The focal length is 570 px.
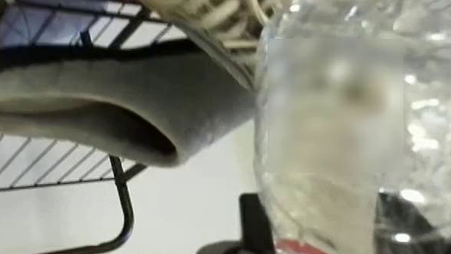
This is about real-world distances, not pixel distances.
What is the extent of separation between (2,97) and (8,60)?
2.7 cm

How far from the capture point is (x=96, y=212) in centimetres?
110.5

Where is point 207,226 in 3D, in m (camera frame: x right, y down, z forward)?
(-0.043, 0.230, 1.290)

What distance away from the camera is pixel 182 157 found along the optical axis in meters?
0.431

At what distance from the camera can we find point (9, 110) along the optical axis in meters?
0.408

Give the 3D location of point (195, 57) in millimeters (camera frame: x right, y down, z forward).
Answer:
(-23, -52, 428)

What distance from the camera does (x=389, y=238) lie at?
14.1 cm

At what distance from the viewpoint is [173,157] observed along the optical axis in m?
0.436

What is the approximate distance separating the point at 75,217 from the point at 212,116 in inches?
28.47

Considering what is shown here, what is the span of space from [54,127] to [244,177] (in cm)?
102.5

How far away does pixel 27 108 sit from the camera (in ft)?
1.347

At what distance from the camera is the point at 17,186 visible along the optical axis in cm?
102.6

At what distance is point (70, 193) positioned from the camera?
1.086 metres

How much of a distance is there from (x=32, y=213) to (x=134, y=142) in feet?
2.140

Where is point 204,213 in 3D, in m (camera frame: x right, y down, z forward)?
(-0.048, 0.201, 1.300)

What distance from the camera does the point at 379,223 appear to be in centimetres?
14.1

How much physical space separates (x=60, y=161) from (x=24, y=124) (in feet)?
2.150
